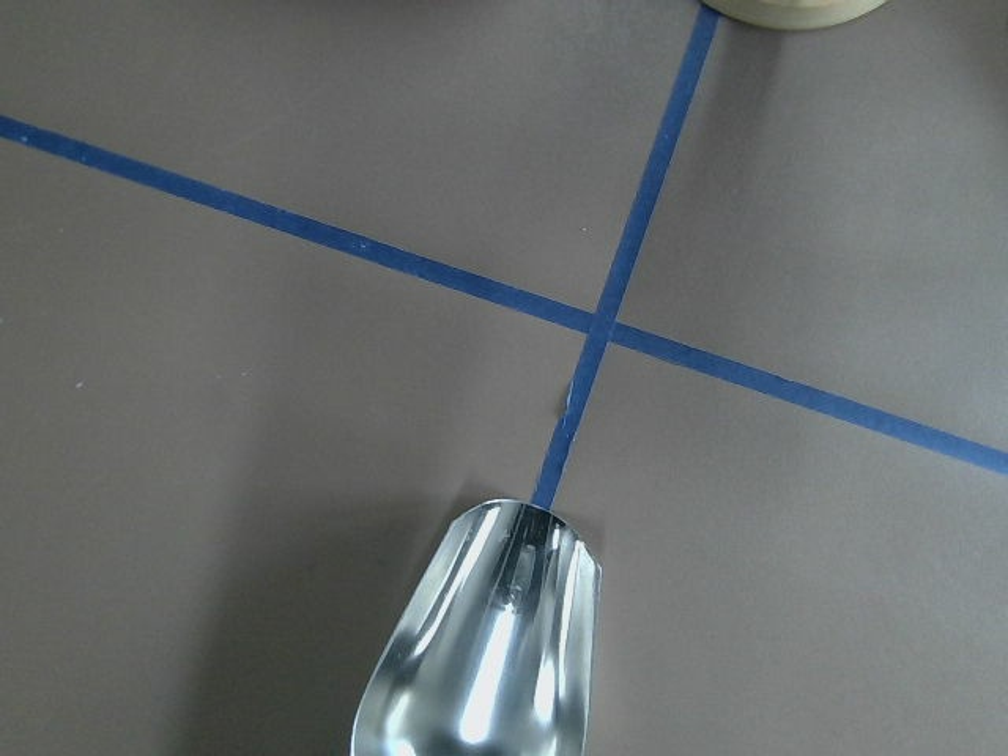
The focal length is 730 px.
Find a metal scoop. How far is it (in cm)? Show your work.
Pixel: (484, 665)
Opposite edges: (398, 624), (591, 641)
Apparent size = √((591 − 398)² + (641 − 624)²) = 194 px
True size ≈ 8.7 cm
Depth = focal length × true size / apparent size = 730 × 8.7 / 194 = 32.7 cm
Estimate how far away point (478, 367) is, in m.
0.342
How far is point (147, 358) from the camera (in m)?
0.342
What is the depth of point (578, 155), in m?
0.342
